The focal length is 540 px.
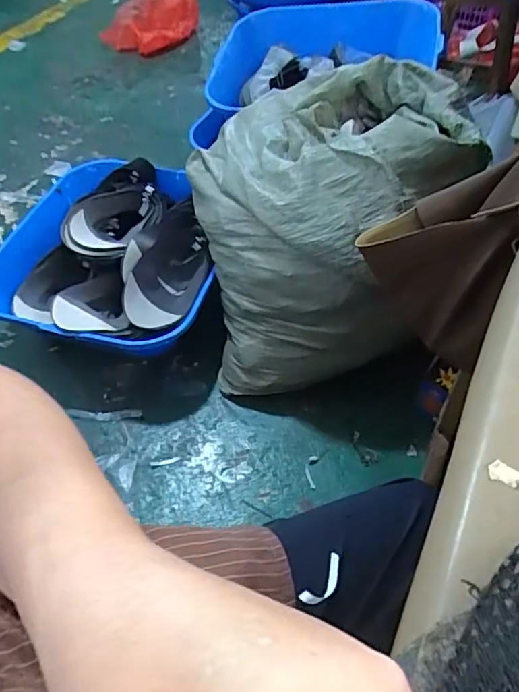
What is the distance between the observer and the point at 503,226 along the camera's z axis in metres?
0.552

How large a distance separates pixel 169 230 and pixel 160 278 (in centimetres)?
12.3

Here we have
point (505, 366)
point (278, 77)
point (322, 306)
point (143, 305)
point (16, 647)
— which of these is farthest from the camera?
point (278, 77)

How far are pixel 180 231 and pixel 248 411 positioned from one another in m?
0.440

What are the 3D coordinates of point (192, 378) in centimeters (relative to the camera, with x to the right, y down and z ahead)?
(-15.7, 7.5, 126.8)

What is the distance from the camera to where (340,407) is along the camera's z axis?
113.6cm

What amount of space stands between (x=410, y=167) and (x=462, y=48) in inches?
39.99

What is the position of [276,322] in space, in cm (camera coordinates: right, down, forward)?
(3.4, -4.5, 105.6)

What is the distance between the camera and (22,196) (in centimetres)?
160.5

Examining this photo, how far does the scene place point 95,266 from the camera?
127.5cm

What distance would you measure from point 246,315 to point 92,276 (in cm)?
42.4

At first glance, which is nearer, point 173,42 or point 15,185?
point 15,185

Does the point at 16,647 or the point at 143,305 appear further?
the point at 143,305

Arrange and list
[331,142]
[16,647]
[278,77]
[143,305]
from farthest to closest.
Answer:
1. [278,77]
2. [143,305]
3. [331,142]
4. [16,647]

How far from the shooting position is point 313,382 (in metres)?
1.136

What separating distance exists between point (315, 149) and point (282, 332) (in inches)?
13.69

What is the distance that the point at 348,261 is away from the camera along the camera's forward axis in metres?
0.909

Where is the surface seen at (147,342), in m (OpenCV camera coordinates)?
(-0.227, -0.008, 1.096)

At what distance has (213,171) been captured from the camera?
1017mm

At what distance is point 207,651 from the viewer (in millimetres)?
116

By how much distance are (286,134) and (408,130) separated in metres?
0.272

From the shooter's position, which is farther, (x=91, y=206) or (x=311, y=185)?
(x=91, y=206)

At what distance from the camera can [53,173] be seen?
5.416ft
